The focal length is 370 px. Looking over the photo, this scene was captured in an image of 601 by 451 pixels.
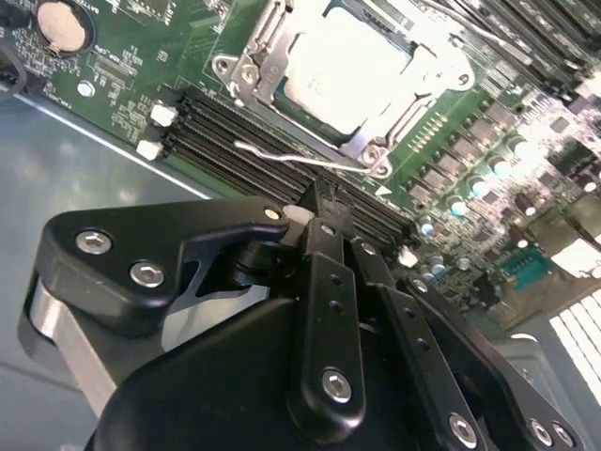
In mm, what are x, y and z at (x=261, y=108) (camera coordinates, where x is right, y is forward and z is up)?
(-18, 179, 56)

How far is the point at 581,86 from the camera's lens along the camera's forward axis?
15.0 centimetres

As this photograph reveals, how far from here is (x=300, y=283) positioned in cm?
9.2

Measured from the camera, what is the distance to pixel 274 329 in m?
0.077

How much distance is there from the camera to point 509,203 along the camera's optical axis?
20.2cm

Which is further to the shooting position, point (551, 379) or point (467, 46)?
point (551, 379)

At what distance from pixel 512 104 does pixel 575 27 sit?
3.5 cm

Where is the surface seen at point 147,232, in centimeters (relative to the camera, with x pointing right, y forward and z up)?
(-3.2, 7.9, -0.2)

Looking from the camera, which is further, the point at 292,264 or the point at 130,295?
the point at 292,264

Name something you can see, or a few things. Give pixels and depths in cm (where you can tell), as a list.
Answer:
- cpu cover (266,56): 16.2 cm
- thin wire lever (281,156)

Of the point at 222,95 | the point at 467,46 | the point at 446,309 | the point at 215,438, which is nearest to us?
the point at 215,438

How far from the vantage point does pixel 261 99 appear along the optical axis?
17.0 centimetres

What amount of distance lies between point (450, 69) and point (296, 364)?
149mm

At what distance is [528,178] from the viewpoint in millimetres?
192

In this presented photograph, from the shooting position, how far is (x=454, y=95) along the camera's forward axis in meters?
0.171

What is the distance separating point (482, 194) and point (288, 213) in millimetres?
118

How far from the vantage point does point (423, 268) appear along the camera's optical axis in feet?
0.756
